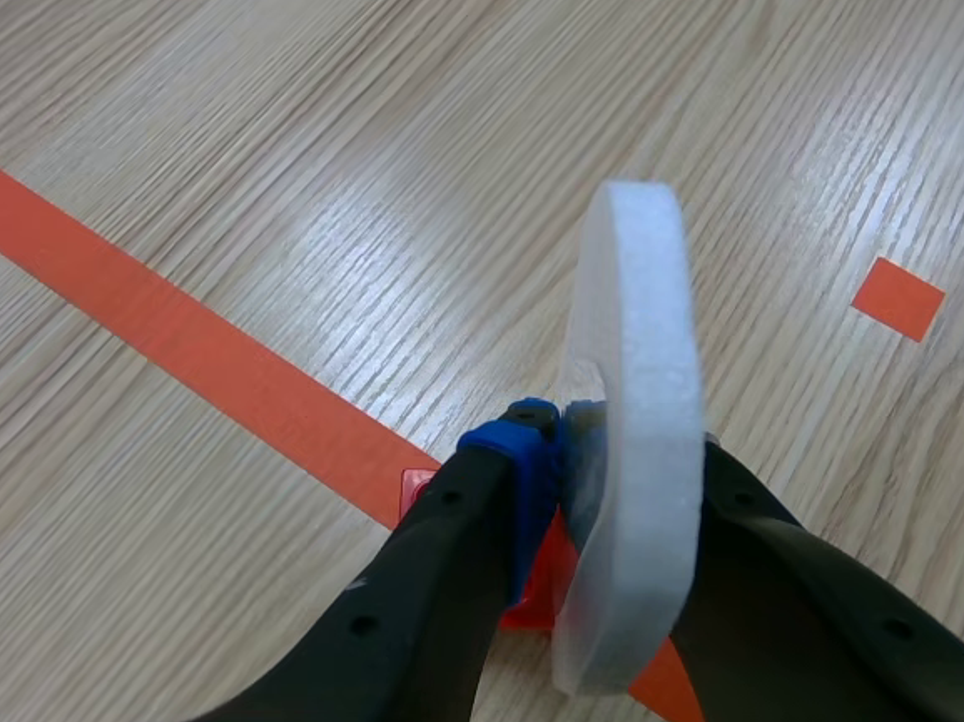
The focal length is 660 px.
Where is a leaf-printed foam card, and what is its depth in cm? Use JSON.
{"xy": [637, 373], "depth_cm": 9.4}
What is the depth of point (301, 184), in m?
0.185
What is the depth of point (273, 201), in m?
0.184
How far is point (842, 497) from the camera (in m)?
0.155
